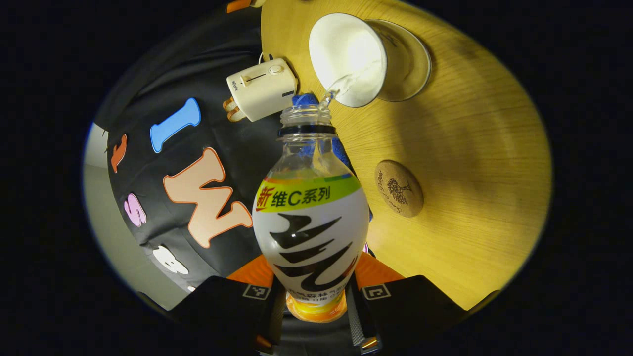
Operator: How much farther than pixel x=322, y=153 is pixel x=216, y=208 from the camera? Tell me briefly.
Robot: 49.7 centimetres, approximately.
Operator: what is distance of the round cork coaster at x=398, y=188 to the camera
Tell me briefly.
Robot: About 25.0 centimetres from the camera.
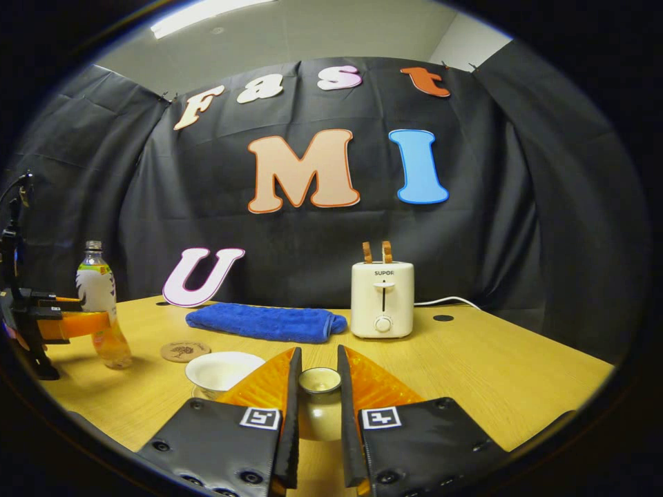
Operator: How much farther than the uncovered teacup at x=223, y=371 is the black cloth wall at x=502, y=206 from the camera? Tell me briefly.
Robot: 40.4 centimetres, approximately.
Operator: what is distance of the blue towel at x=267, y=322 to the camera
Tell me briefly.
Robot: About 46.9 centimetres from the camera.
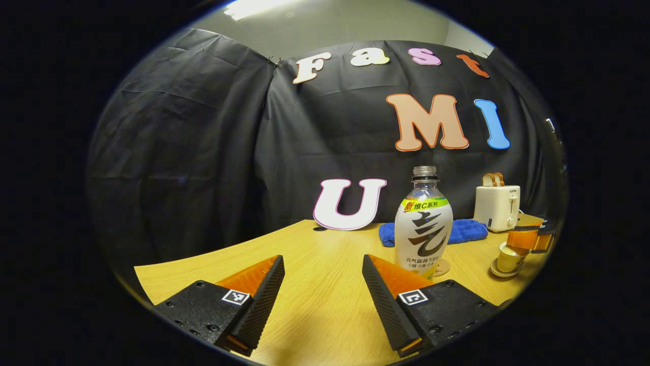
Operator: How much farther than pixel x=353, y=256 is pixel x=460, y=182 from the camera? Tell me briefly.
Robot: 21.1 centimetres, approximately.
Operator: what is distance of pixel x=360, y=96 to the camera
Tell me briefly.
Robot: About 75.9 centimetres from the camera.
